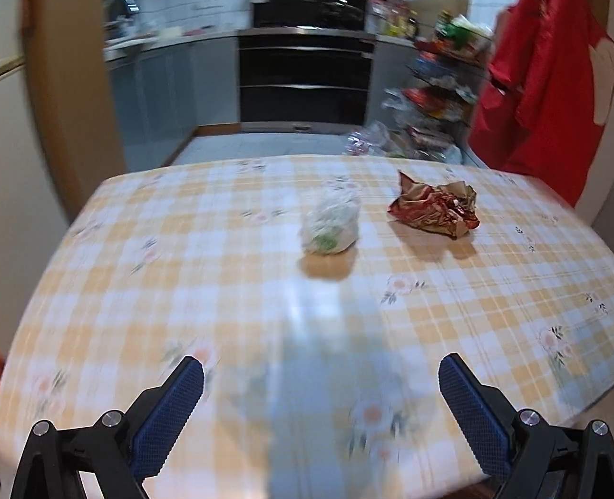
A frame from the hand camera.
closest to lens, the point at (417, 351) or the point at (482, 285): the point at (417, 351)
sensor-to-point at (346, 36) distance: 153 cm
camera-nearest of the point at (235, 117) and the point at (494, 246): the point at (494, 246)
lens-to-point at (389, 154) distance: 140 cm
the point at (396, 359) camera range: 27 cm
